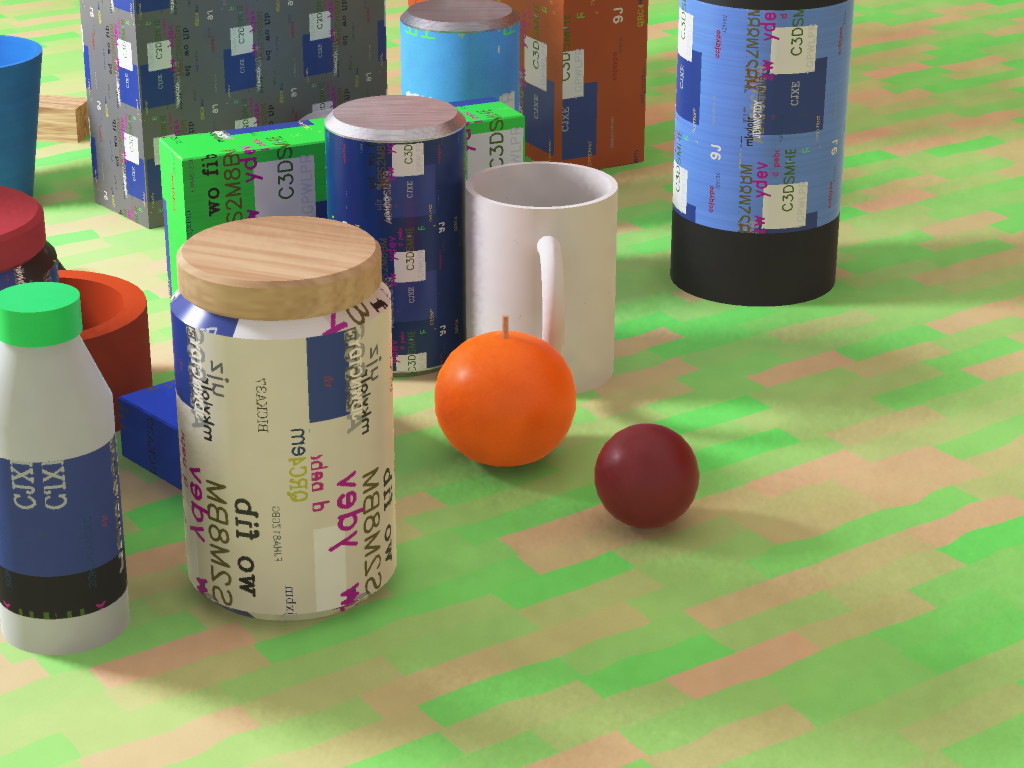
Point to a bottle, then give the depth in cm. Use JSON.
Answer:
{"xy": [57, 480], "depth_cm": 75.4}

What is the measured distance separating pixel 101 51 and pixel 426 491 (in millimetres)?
423

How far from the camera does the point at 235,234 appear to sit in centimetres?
79.5

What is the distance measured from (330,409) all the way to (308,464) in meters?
0.022

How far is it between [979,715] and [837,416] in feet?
0.833

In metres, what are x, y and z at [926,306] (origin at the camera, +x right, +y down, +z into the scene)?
(0.214, -0.040, 1.105)

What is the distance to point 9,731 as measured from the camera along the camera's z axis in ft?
2.408

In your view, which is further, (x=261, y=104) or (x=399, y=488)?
(x=261, y=104)

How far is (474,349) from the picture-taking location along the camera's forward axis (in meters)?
0.909

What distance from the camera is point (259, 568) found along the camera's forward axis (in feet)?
2.591

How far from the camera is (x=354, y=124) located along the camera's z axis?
977 millimetres

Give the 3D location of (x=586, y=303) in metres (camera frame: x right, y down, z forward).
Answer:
(0.034, -0.037, 0.985)

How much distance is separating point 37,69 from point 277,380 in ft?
1.756

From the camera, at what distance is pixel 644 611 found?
812 millimetres

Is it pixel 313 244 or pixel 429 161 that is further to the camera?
pixel 429 161

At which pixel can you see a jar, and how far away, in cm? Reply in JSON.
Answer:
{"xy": [285, 415], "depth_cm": 76.5}

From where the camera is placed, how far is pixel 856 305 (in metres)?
1.106

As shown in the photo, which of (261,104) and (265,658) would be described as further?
(261,104)

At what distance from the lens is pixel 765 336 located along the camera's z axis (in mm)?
1067
